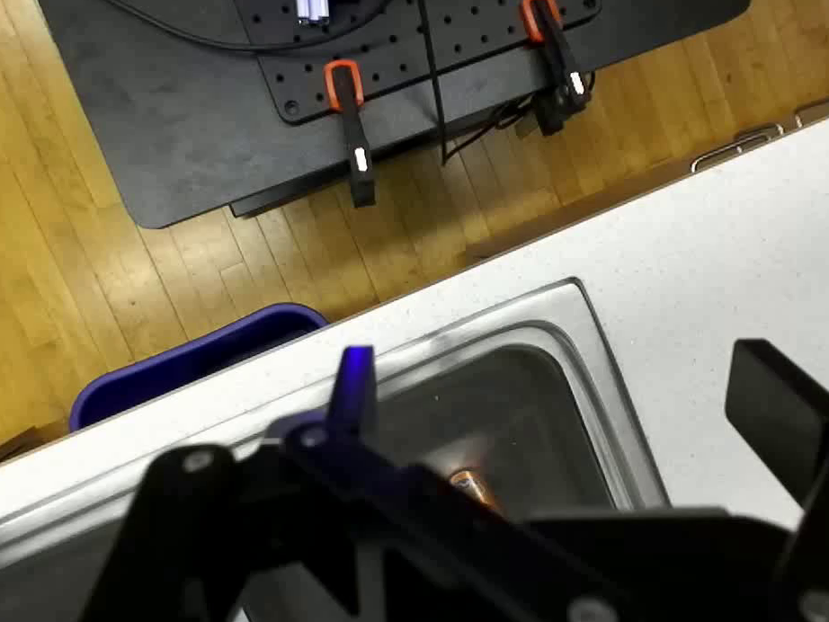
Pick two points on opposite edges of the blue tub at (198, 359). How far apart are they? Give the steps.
True size ≈ 36.7 cm
Edge pixels: (71, 410), (313, 309)
Size in pixels = √((313 − 71)² + (410 − 309)²) = 262 px
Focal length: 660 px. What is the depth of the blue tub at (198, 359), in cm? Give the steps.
Distance from the camera = focal length × true size ÷ size in pixels = 660 × 36.7 ÷ 262 = 92.5 cm
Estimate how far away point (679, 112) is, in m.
1.531
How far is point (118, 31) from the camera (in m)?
0.541
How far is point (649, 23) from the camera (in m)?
0.603
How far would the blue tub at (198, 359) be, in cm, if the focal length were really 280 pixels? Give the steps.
Distance from the camera = focal length × true size ÷ size in pixels = 280 × 36.7 ÷ 262 = 39.2 cm
